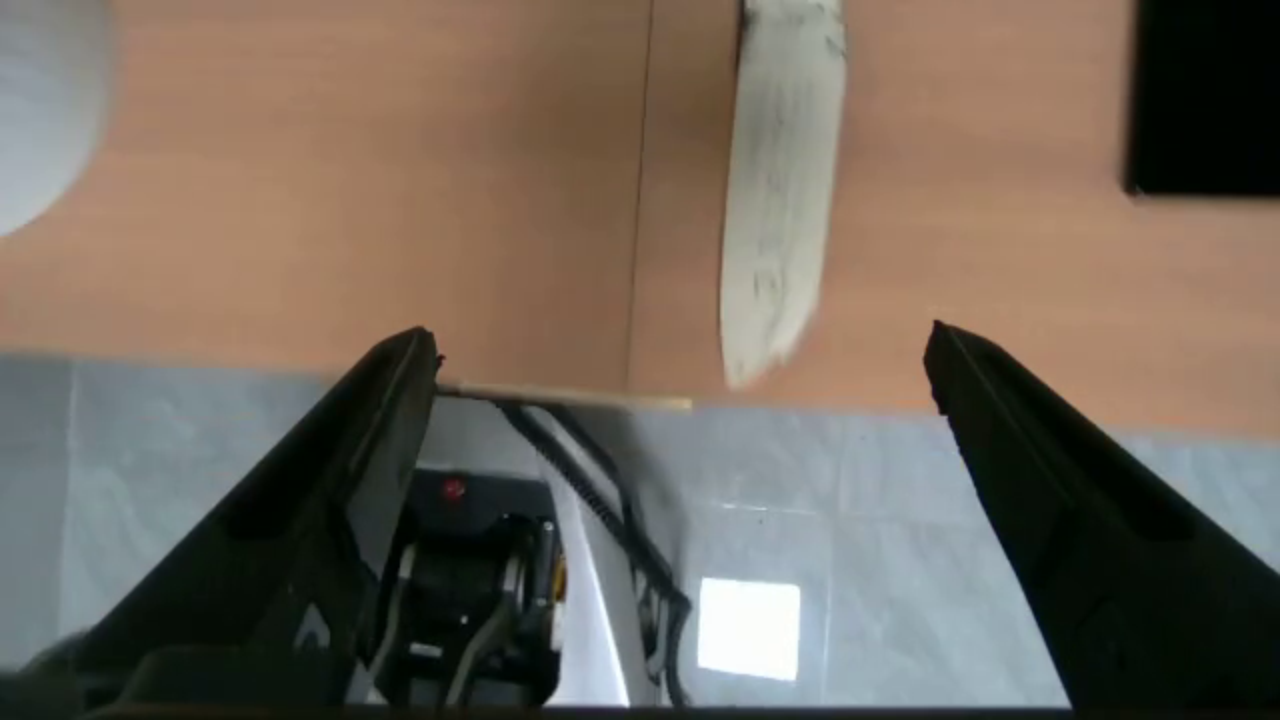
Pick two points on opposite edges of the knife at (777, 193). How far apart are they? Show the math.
Real size ≈ 3.9 cm
Opposite edges: (728, 189), (830, 199)
Apparent size = √((830 - 728)² + (199 - 189)²) = 102 px
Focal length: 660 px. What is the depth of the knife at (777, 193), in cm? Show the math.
Distance = focal length × real size / apparent size = 660 × 3.9 / 102 = 25.2 cm
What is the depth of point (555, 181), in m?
0.292
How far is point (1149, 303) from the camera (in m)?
0.270
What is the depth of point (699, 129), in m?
0.280
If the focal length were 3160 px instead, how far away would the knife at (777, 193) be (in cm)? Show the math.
Distance = focal length × real size / apparent size = 3160 × 3.9 / 102 = 120.8 cm
